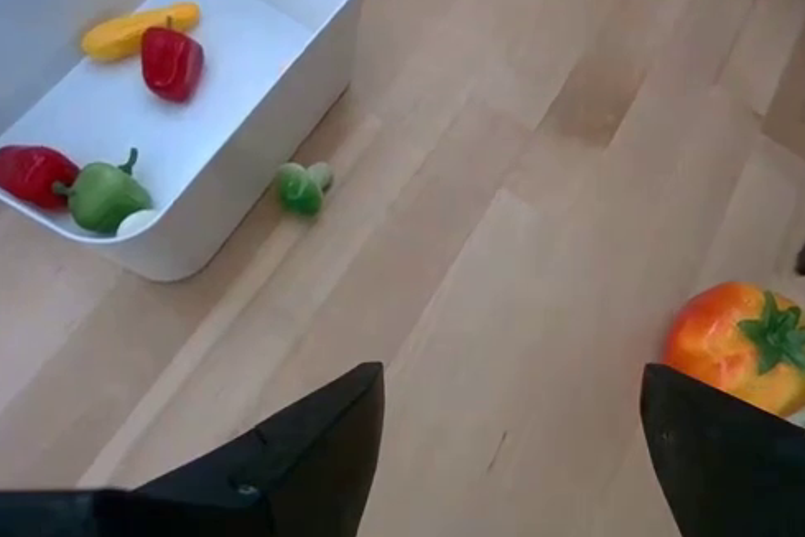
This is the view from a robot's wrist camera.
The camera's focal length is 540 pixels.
Query: Which way, up or down in its own camera frame, should the end effector shift to point directly at the white bin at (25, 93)?
Result: Up
Query: What's the left-right separation from the fingertips to the yellow pepper at (112, 38)?
Result: 20.4 cm to the left
Query: Depth estimate for the yellow pepper at (112, 38), please.
Result: Around 28.8 cm
Query: Going 30 cm along the direction the fingers point: short of the white bin still? True or false?
Result: False
Query: Looking at the image, is the white bin situated on the gripper's left or right?
Result: Left
